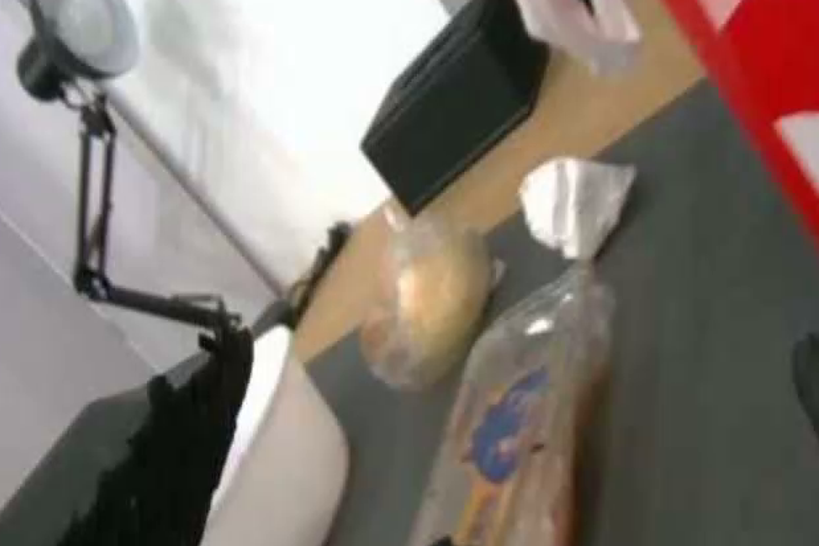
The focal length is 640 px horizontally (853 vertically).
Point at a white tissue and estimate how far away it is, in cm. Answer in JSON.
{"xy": [572, 197], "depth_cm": 41.8}
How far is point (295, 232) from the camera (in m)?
1.106
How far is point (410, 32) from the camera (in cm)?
82.8
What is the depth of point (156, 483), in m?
0.088
